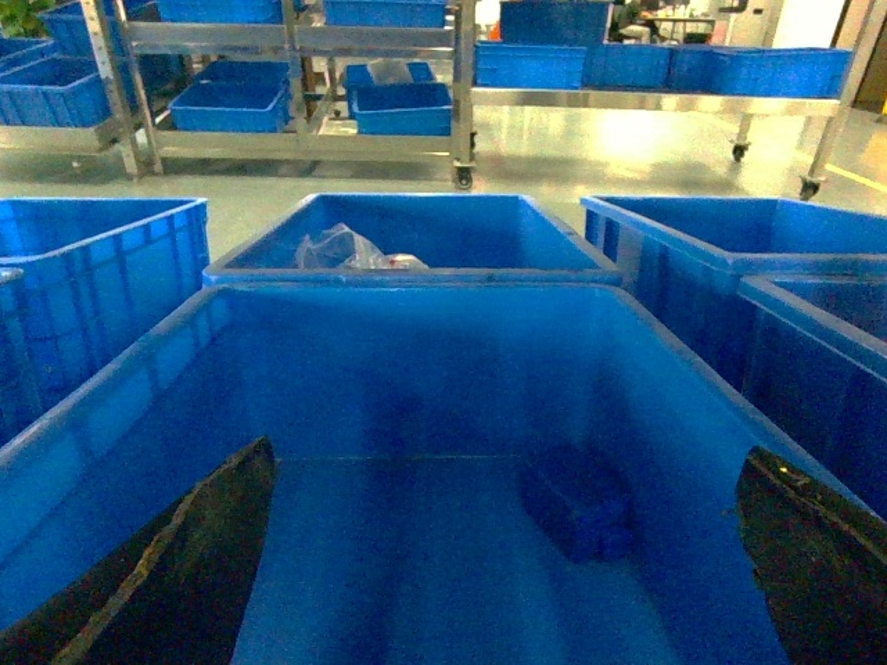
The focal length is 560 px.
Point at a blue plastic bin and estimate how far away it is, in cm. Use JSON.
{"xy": [524, 255], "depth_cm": 84.7}
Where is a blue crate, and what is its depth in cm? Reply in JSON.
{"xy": [108, 263], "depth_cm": 60.9}
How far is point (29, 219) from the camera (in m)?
0.881
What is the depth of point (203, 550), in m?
0.080
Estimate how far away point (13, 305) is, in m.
0.458
